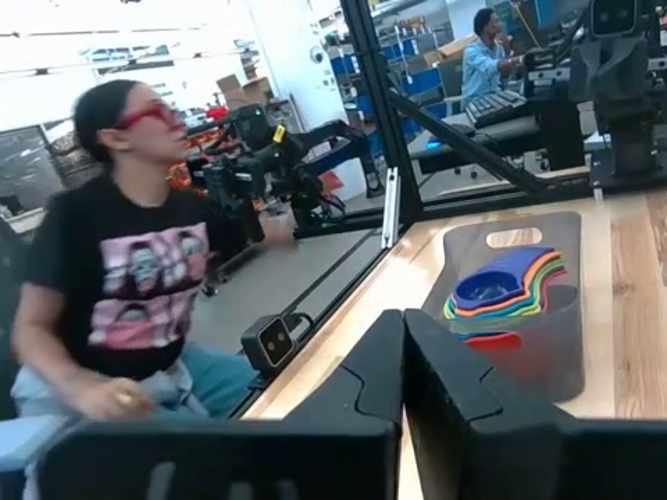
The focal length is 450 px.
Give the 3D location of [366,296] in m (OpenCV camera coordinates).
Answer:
(0.044, 0.062, 0.597)

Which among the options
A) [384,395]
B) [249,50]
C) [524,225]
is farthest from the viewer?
[249,50]

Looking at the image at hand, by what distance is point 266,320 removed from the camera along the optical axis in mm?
511

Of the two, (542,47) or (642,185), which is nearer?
(542,47)

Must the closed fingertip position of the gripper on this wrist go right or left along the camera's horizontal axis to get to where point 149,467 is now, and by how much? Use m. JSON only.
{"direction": "left", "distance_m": 0.031}

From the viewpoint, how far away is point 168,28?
13.835 feet

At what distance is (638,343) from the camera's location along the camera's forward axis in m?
0.340

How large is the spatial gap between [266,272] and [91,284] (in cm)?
256.0

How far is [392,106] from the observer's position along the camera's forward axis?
74.6cm

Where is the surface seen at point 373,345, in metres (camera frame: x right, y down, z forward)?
(0.007, 0.017, 0.082)

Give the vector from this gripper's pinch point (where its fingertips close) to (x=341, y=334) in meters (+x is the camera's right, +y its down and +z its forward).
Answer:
(-0.008, 0.080, 0.420)

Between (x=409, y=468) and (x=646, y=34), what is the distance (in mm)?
517

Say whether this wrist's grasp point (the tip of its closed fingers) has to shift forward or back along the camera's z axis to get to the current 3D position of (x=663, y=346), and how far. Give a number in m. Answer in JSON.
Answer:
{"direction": "forward", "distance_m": 0.220}

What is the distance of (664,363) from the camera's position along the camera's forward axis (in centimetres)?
31.3

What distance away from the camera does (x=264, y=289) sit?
312.7 centimetres

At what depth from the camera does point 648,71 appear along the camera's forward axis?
0.469 meters

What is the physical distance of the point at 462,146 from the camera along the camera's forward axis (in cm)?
76.7

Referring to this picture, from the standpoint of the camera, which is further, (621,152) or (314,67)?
(314,67)

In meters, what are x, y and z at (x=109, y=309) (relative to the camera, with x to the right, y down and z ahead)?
(-0.451, 0.119, 0.931)

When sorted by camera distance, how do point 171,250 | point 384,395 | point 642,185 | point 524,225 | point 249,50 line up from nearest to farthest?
point 384,395
point 524,225
point 642,185
point 171,250
point 249,50

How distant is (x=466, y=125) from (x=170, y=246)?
2.424 feet

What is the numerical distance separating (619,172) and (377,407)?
0.712m

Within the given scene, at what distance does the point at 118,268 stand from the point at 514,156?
895 mm

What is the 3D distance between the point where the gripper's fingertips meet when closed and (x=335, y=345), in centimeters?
40.9

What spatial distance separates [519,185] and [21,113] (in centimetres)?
419.5

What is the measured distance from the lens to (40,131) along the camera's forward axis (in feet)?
12.069
